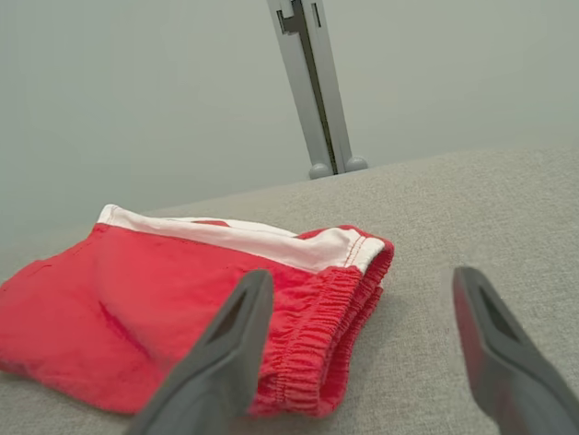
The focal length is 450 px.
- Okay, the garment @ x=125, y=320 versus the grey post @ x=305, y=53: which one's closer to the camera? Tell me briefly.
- The garment, I think.
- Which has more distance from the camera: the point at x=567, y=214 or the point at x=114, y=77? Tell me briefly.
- It's the point at x=114, y=77.
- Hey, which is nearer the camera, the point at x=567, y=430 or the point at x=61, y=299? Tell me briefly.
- The point at x=567, y=430 is nearer.
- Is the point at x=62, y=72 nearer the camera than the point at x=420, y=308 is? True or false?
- False
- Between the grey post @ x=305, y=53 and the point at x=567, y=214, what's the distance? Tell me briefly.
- They're about 578mm apart.
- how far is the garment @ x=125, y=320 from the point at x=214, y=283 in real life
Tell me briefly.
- Around 55mm.
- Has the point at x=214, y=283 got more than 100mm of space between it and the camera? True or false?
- True
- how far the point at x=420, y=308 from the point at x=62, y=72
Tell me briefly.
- They're about 790mm apart.
